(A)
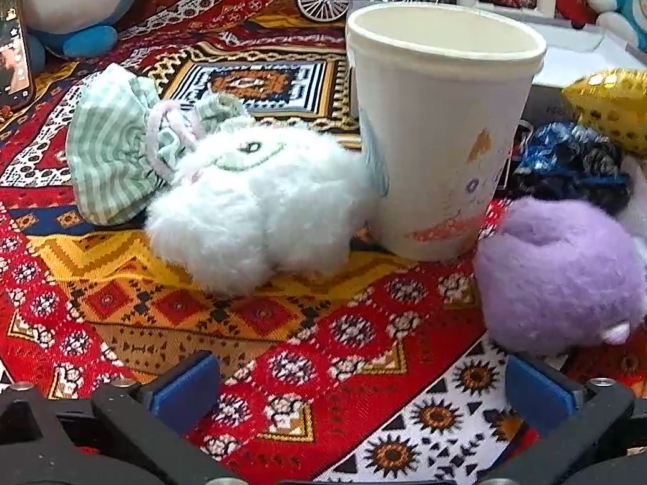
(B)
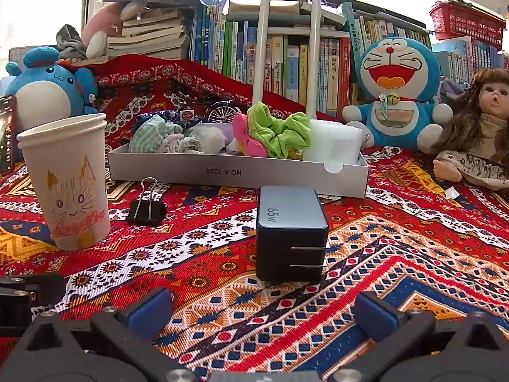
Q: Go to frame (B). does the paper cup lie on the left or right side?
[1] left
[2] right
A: [1]
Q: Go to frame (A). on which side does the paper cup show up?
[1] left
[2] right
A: [2]
